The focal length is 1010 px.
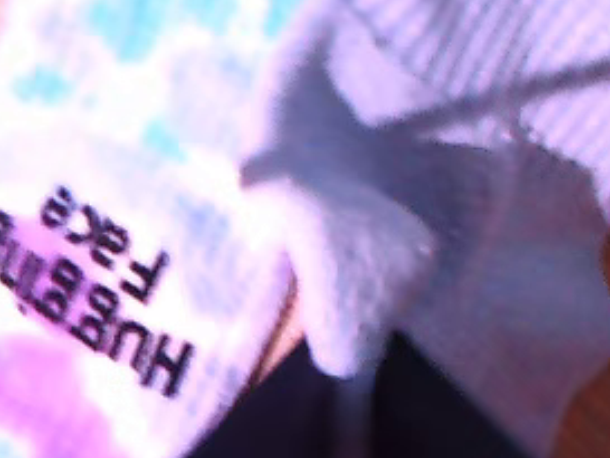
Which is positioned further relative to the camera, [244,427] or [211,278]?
[211,278]

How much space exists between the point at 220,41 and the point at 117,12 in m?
0.024

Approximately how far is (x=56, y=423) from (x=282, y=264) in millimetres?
65

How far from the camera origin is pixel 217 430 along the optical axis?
10.4 cm

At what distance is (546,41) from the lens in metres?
0.161

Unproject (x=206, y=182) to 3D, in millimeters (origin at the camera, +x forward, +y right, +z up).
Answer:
(200, -19, 9)

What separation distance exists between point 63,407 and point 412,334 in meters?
0.104

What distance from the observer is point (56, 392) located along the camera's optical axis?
0.222 meters

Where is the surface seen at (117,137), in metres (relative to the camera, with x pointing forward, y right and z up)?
(0.207, -0.038, 0.019)

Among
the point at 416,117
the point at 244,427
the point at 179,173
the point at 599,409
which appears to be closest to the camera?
the point at 244,427

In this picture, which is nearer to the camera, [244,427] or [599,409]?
[244,427]

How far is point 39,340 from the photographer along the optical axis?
0.726ft

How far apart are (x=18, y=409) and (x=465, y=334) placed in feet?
0.384

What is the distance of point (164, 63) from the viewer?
200 millimetres

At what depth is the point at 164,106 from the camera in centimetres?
20.1

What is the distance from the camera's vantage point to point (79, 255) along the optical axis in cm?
21.3

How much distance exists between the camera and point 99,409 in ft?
0.721

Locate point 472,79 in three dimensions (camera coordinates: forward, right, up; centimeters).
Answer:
(16.1, 2.7, 2.4)

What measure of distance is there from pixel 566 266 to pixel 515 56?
35 millimetres

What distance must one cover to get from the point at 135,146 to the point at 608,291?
9.7 cm

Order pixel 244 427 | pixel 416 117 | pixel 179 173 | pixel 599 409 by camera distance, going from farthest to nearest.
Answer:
1. pixel 179 173
2. pixel 599 409
3. pixel 416 117
4. pixel 244 427

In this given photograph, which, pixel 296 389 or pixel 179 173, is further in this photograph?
pixel 179 173

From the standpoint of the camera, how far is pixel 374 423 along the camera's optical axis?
0.119m
